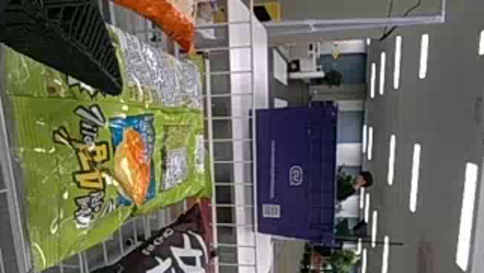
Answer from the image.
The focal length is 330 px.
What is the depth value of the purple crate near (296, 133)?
120 cm
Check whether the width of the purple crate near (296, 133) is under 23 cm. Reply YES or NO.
NO
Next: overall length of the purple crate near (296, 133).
49 cm
